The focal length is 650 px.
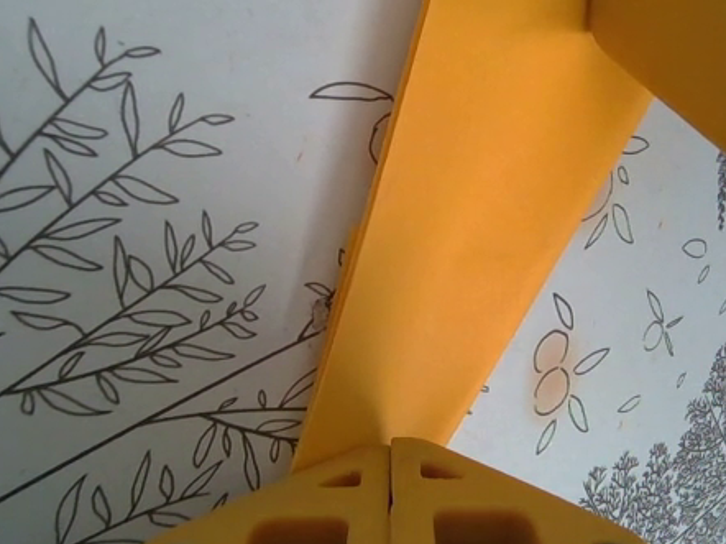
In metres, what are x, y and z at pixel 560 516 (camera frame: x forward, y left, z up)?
(0.070, -0.021, -0.026)

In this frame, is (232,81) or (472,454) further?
(472,454)

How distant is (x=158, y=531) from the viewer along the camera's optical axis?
0.079 meters

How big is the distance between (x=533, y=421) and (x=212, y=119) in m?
0.079

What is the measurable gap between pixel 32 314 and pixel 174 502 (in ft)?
0.096

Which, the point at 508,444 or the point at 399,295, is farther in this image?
the point at 508,444

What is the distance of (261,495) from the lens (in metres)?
0.077

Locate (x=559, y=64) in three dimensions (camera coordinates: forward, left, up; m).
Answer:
(0.095, -0.030, 0.031)

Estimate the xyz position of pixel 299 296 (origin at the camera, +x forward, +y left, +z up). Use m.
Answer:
(0.082, 0.008, -0.003)

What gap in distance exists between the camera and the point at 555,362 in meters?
0.117

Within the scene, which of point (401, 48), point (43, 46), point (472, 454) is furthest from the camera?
point (472, 454)

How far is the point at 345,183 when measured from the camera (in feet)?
0.269

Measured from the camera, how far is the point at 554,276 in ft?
0.363

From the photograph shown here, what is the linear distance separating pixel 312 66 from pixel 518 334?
0.189ft

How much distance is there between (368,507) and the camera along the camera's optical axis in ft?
0.241

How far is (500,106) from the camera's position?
0.091 meters

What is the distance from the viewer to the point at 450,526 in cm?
7.3

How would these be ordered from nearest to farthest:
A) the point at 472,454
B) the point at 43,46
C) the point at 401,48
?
the point at 43,46 < the point at 401,48 < the point at 472,454

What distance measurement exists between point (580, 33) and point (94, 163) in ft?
0.238

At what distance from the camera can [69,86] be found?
6.2 centimetres

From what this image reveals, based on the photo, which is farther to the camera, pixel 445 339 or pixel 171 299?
pixel 445 339

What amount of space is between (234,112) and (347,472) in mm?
46

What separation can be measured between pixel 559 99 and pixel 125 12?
0.064m
